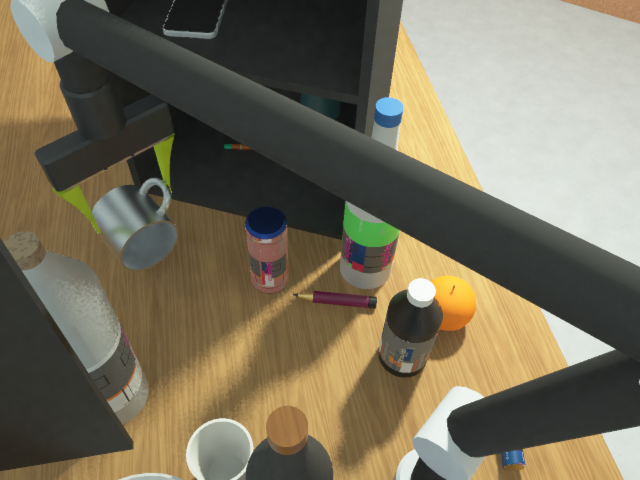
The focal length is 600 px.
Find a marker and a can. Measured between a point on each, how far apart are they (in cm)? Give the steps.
Marker: pixel (339, 299), depth ≈ 82.4 cm
Can: pixel (267, 249), depth ≈ 75.8 cm
Gap across the image ≈ 11.7 cm
Depth gap = 82.4 - 75.8 = 6.6 cm
Total distance = sqrt(gap across the image^2 + depth gap^2) = sqrt(11.7^2 + 6.6^2) = 13.4 cm
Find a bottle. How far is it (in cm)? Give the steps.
Pixel: (410, 329)
Edge pixels: (385, 319), (436, 336)
Size in the image = sqrt((436 - 385)^2 + (336 - 319)^2) = 54 px
True size ≈ 6.1 cm
Distance from the camera = focal length * true size / size in the image = 600 * 6.1 / 54 = 67.8 cm
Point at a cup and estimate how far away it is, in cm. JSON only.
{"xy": [219, 451], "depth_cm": 69.2}
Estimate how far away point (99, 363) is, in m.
0.609
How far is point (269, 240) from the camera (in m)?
0.744
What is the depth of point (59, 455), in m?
0.608
